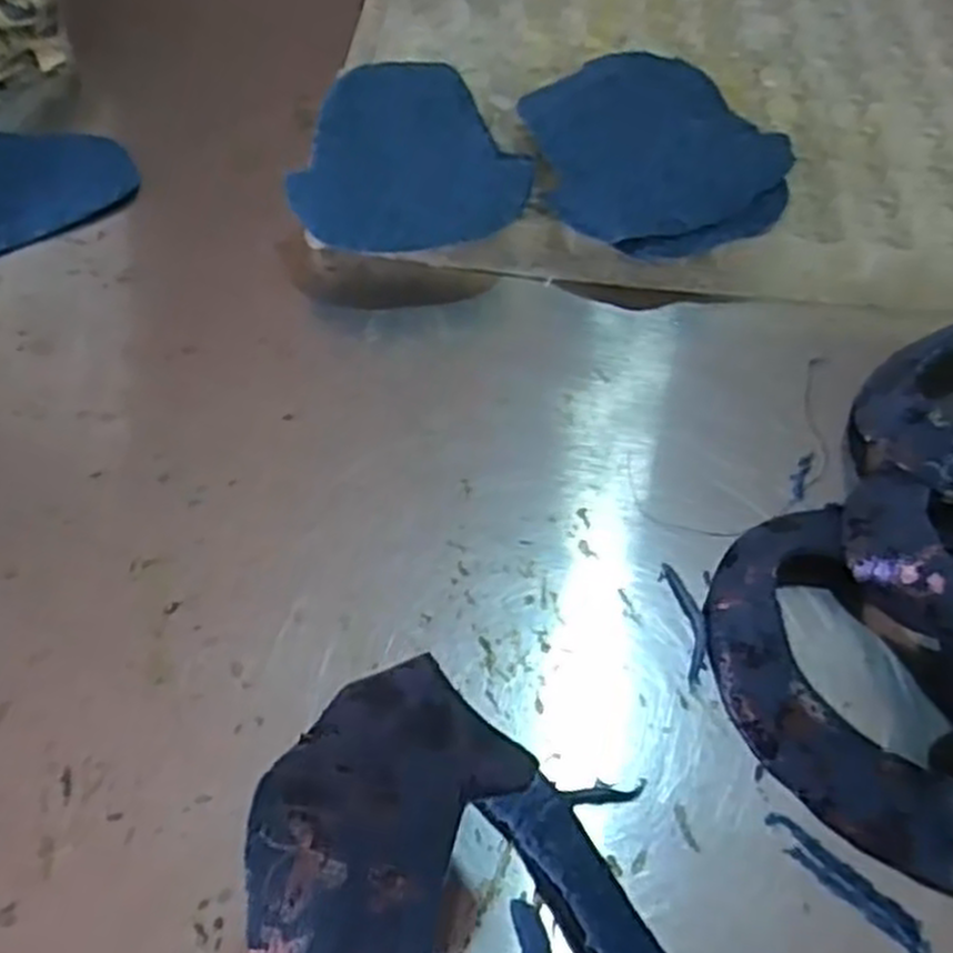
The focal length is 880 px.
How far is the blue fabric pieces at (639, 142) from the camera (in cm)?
50.6
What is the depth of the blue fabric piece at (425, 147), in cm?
49.6
